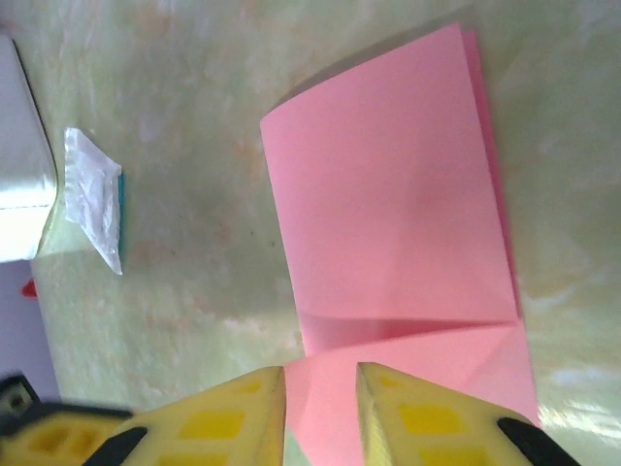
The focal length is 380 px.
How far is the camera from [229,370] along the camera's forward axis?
0.24 meters

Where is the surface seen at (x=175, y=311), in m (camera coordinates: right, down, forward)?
(-0.103, 0.058, 0.281)

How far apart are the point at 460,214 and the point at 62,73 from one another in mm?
405

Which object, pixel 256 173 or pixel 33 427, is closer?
pixel 33 427

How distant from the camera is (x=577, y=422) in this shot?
11.4 cm

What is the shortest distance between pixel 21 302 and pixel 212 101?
659mm

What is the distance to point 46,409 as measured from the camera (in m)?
0.14

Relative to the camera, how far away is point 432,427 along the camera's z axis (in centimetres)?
6.6

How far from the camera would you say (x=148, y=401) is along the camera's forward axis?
0.35m

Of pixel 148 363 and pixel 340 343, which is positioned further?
pixel 148 363

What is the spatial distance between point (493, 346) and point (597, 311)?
1.29 inches

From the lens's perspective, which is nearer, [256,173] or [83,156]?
[256,173]

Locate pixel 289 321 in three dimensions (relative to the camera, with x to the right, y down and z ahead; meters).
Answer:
(-0.012, 0.045, 0.195)

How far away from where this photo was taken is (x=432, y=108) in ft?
0.42

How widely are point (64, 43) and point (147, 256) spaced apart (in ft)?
0.73

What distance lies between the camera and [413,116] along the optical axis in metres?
0.13

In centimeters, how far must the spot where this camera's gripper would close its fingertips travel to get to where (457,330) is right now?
6.4

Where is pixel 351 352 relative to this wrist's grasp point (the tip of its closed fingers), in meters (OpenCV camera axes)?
(0.015, 0.016, 0.074)

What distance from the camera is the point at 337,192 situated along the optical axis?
0.16 m

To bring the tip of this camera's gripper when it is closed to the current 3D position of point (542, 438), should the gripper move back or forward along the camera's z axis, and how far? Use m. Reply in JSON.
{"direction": "back", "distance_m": 0.035}

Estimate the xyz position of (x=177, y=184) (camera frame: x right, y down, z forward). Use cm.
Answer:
(-9.0, -3.2, 25.0)

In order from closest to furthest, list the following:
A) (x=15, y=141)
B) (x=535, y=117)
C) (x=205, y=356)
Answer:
(x=535, y=117)
(x=205, y=356)
(x=15, y=141)

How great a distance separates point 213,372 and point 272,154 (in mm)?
159

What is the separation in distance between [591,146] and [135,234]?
0.30 meters

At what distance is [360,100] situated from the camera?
0.15 meters

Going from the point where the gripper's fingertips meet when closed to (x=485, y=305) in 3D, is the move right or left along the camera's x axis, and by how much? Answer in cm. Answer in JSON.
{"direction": "right", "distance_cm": 5.6}

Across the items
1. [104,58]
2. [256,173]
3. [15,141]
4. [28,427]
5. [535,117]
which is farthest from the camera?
[15,141]
